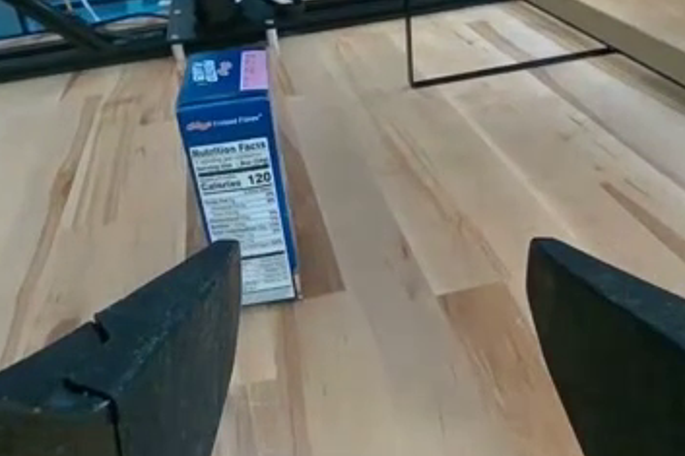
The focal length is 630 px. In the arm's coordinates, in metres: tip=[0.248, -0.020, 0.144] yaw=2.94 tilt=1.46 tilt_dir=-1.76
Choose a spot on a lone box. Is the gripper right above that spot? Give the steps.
Lone box: at (233, 171)
Spot straight below the gripper: below the image
Gap right in the image ≈ -0.065 m
Gap up in the image ≈ 0.172 m
Image right, in the arm's axes = (cos(yaw), sin(yaw)) = (cos(2.94), sin(2.94)) = (-0.980, 0.200)
Image up, in the arm's axes = (-sin(yaw), cos(yaw)) = (-0.200, -0.980)
Move = gap right * image right + gap up * image up = -0.065 * (-0.980, 0.200) + 0.172 * (-0.200, -0.980) = (0.029, -0.182) m
Target = tip + move = (0.248, -0.020) + (0.029, -0.182) = (0.277, -0.202) m
Distance to move = sqrt(0.029^2 + (-0.182)^2) = 0.184 m
Lined up (within 0.02 m)? 0.184 >= 0.02, so no
